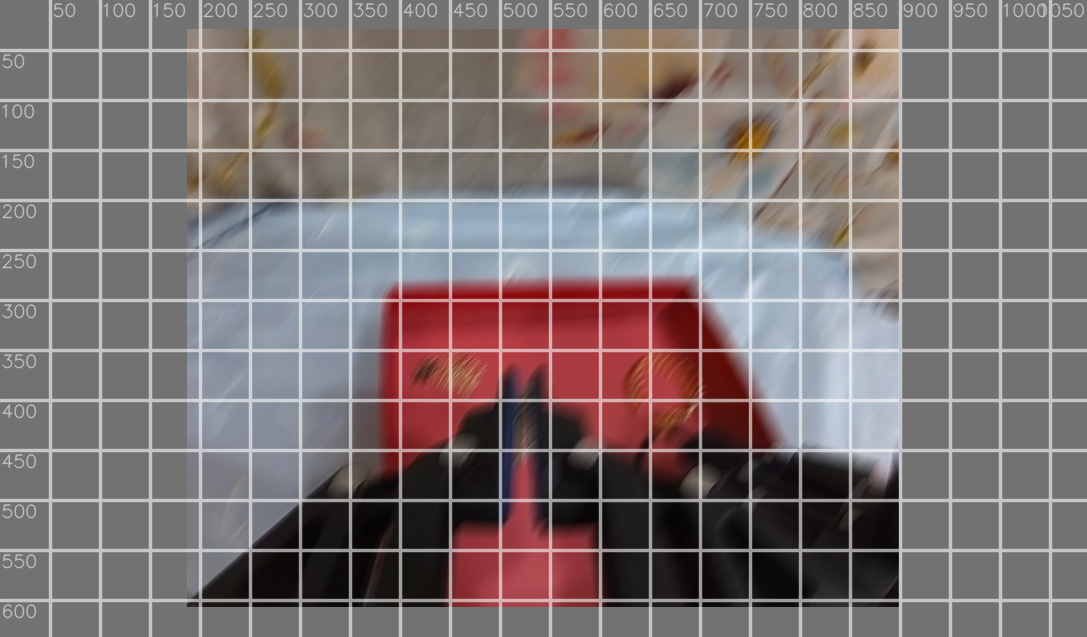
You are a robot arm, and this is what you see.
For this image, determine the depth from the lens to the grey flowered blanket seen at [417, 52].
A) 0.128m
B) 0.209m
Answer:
B
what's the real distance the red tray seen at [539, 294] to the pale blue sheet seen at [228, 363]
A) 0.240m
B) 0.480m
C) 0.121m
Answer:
A
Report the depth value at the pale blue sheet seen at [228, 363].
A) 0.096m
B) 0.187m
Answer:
B
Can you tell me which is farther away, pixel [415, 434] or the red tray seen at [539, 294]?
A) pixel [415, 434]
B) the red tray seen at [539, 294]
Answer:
B
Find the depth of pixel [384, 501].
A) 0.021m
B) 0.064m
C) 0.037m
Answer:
B
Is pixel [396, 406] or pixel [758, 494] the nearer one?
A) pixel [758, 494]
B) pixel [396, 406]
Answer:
A
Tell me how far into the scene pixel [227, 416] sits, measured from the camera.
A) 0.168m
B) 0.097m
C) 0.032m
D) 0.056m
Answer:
A
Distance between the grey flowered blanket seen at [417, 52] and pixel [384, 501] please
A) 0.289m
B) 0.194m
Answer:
A
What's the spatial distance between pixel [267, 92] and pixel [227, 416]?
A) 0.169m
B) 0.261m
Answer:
B
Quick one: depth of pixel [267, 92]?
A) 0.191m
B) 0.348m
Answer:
A
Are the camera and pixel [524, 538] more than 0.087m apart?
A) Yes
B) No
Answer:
A
